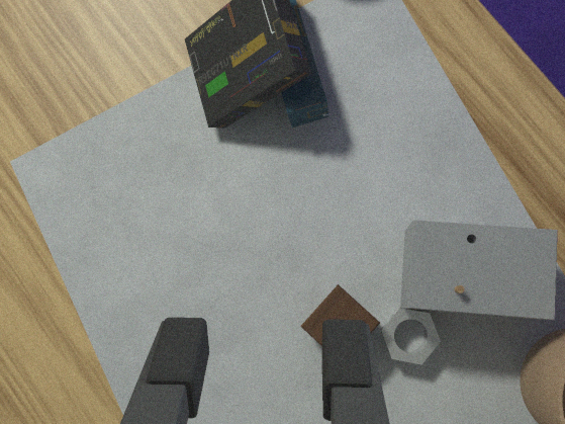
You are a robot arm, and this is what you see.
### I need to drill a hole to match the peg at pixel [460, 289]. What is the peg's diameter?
0.2 inches

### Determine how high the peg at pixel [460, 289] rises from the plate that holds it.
0.4 inches

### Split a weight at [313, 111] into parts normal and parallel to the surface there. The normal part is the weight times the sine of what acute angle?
0 degrees

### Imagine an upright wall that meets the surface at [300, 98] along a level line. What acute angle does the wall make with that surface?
90 degrees

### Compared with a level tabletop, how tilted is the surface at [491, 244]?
0 degrees

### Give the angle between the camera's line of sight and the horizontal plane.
80 degrees

